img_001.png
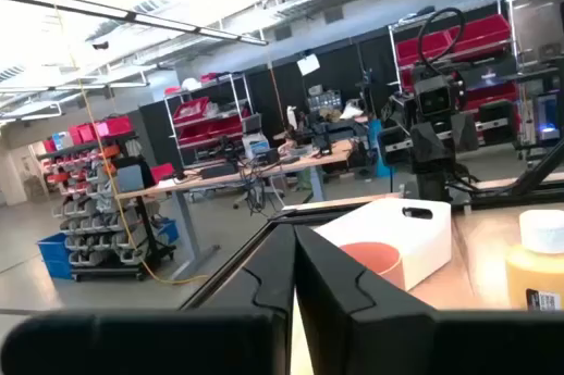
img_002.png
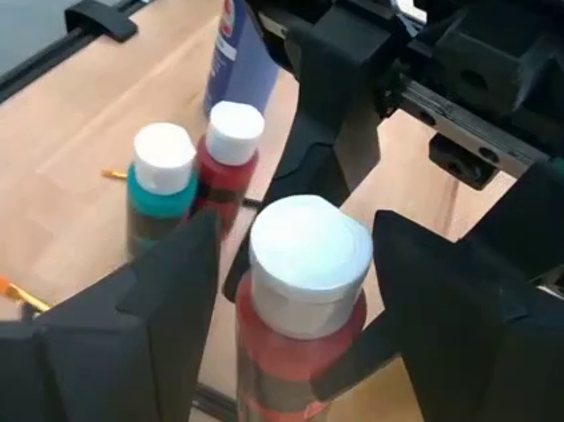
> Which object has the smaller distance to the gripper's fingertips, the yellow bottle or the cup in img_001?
the yellow bottle
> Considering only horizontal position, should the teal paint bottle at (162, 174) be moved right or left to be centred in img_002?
right
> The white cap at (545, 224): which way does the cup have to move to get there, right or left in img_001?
right
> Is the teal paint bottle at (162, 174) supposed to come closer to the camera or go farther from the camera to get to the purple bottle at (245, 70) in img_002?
farther
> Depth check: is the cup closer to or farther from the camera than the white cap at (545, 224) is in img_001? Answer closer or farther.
farther
